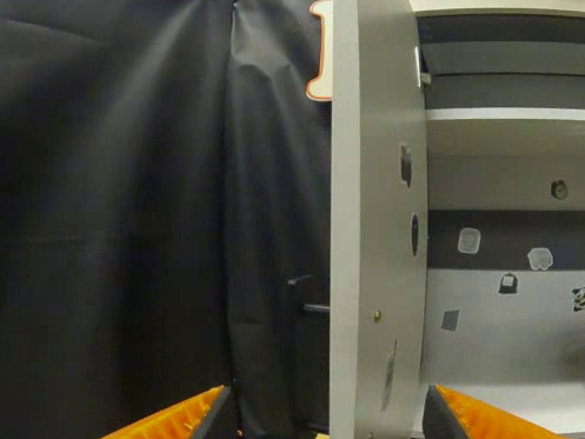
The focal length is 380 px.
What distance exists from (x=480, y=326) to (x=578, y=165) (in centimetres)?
34.7

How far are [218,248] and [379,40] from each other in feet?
1.937

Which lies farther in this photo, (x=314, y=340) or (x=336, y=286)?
(x=314, y=340)

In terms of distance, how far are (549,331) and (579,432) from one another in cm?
24.2

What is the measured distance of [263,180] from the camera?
731 millimetres

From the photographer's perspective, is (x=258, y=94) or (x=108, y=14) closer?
(x=108, y=14)

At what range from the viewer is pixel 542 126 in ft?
1.135

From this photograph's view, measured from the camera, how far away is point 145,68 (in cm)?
56.7

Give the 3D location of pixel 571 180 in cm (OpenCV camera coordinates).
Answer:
(44.3, -7.4, 48.0)

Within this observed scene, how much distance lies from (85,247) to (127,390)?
25.3cm

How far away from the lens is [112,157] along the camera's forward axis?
51.6cm

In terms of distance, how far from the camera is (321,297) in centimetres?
68.6

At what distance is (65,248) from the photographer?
1.466 ft

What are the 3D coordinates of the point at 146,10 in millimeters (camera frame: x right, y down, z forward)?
(-282, -438, 561)

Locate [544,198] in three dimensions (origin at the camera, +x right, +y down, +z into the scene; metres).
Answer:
(0.399, -0.041, 0.502)

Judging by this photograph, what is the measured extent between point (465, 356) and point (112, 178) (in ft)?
2.146

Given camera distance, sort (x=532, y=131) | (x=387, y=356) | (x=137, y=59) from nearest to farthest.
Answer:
(x=387, y=356) → (x=532, y=131) → (x=137, y=59)

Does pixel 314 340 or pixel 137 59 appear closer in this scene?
pixel 137 59

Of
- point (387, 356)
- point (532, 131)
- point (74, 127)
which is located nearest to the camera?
point (387, 356)

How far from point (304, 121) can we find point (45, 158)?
1.529ft

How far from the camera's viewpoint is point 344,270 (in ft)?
0.505

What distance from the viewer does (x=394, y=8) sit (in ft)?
0.792

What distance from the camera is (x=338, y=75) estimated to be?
0.155 m
